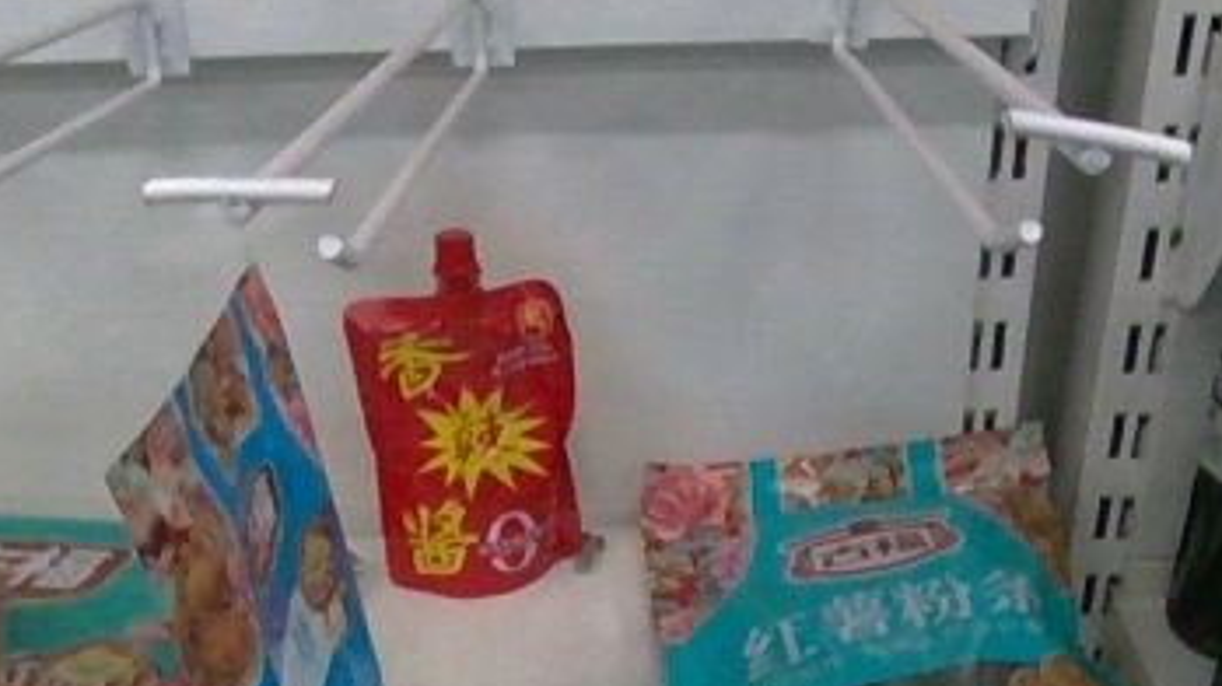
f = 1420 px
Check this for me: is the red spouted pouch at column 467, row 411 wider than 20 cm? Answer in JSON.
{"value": false}
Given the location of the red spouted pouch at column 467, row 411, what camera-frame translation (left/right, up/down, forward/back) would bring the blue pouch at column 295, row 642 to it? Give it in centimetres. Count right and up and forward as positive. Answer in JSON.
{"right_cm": 2.3, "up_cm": 7.8, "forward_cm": 20.9}
